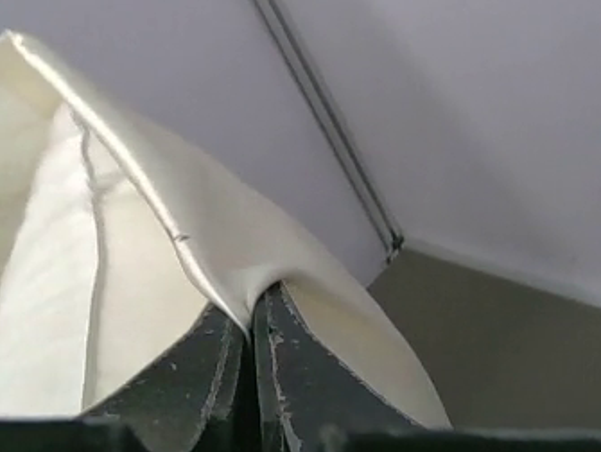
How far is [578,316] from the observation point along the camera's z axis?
90.2 centimetres

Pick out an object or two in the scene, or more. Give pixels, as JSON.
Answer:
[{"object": "pillowcase", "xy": [126, 201]}]

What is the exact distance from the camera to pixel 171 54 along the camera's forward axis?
0.896 metres

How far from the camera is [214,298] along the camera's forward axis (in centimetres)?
12.0

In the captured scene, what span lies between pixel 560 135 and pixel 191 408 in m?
0.762

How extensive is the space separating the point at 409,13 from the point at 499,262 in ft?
1.321

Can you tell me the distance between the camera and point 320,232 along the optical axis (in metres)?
1.116

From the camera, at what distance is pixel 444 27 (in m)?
0.779

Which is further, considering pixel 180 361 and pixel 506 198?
pixel 506 198

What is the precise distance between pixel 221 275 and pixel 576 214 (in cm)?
79.2

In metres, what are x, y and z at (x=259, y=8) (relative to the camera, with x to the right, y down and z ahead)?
(-0.057, -0.300, 0.953)

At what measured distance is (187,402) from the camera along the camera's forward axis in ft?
0.264

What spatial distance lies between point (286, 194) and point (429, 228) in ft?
0.771

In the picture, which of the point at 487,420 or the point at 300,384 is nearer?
the point at 300,384

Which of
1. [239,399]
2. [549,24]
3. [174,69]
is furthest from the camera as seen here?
[174,69]

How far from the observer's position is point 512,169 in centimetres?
86.9

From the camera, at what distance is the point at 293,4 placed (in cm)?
94.6

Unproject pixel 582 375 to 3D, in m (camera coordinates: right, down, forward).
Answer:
(0.326, 0.173, 0.836)
